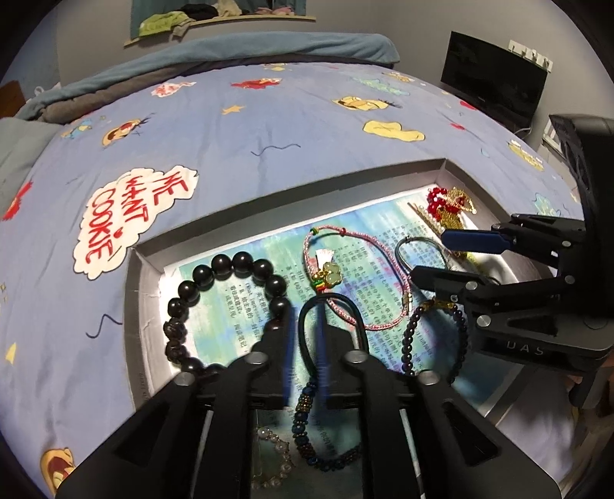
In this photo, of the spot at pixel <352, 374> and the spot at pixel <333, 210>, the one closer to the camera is the spot at pixel <352, 374>.
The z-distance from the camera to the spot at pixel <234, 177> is 219 millimetres.
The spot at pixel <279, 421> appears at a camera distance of 101 millimetres.
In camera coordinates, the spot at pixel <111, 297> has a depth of 131 millimetres.
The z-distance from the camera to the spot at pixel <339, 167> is 235 millimetres.
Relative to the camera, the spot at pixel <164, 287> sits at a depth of 143 millimetres.
